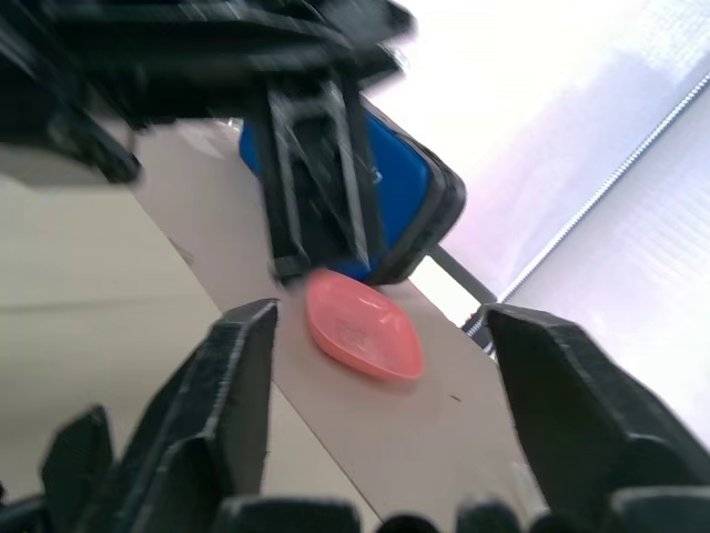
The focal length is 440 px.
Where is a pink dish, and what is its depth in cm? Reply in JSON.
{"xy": [364, 327], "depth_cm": 49.9}
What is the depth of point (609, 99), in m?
0.777
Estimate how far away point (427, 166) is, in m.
0.535
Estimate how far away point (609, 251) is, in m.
0.776
